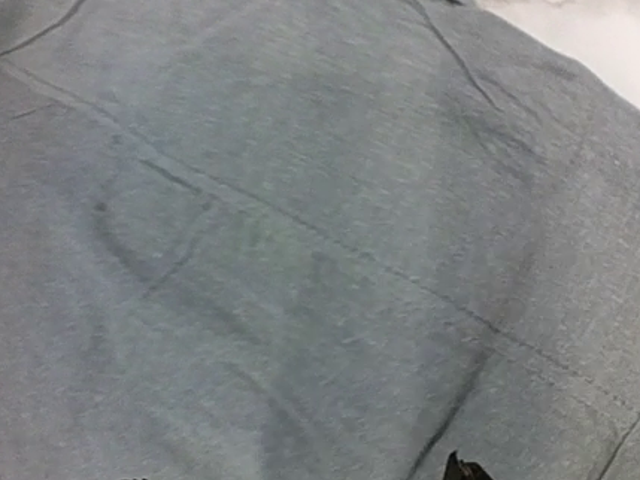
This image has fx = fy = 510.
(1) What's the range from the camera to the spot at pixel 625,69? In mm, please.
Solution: roughly 160 millimetres
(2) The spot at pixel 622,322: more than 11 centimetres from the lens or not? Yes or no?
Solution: yes
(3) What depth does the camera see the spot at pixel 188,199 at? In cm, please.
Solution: roughly 17.8 centimetres
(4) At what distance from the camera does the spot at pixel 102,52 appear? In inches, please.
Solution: roughly 7.3 inches
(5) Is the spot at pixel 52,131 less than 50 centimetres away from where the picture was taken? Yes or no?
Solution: yes
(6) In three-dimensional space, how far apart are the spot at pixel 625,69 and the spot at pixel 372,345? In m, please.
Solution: roughly 0.136 metres
